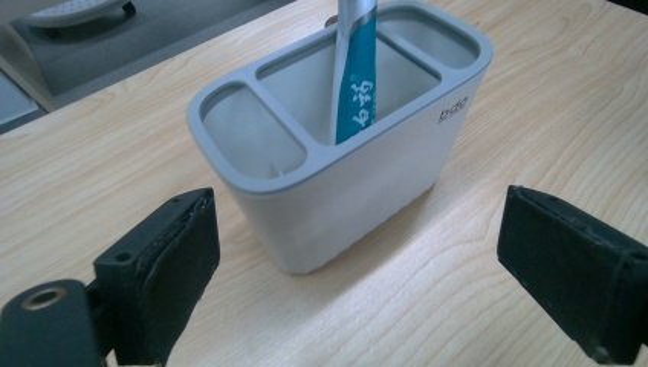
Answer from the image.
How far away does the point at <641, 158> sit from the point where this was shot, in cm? 25.8cm
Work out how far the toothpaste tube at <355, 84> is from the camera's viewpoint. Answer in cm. 16.7cm
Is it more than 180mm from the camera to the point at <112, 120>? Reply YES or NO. YES
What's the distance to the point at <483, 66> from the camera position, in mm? 159mm
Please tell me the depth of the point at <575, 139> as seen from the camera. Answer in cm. 27.1cm
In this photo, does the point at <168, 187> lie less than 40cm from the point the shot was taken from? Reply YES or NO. YES
